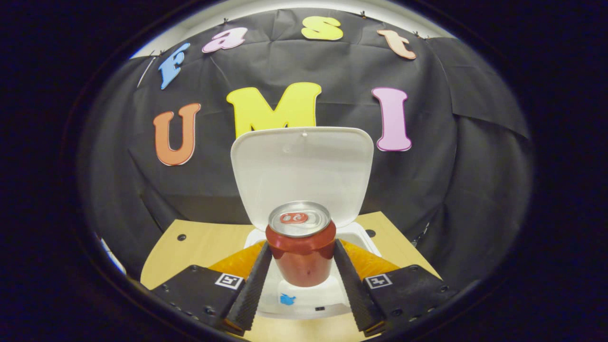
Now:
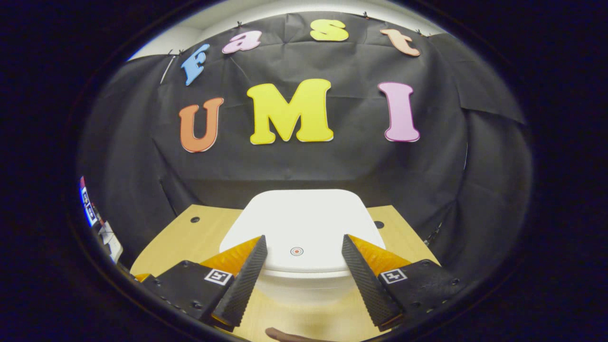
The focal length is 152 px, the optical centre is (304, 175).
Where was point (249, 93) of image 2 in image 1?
[229, 98]
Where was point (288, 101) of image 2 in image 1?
[273, 108]
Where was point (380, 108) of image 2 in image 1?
[373, 116]
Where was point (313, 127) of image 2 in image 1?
hidden
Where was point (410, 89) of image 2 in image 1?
[404, 95]
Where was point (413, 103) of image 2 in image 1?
[407, 110]
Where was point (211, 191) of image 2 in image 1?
[194, 206]
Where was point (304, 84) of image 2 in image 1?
[292, 88]
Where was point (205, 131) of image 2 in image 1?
[182, 142]
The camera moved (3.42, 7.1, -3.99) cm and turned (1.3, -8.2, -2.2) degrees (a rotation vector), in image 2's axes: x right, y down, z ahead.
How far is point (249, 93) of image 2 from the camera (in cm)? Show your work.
Match in image 1: (229, 98)
Lens distortion: too large to triangulate
Estimated depth ~ 53.2 cm
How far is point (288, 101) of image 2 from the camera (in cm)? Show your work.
Match in image 1: (273, 108)
Lens distortion: too large to triangulate
Estimated depth ~ 53.6 cm
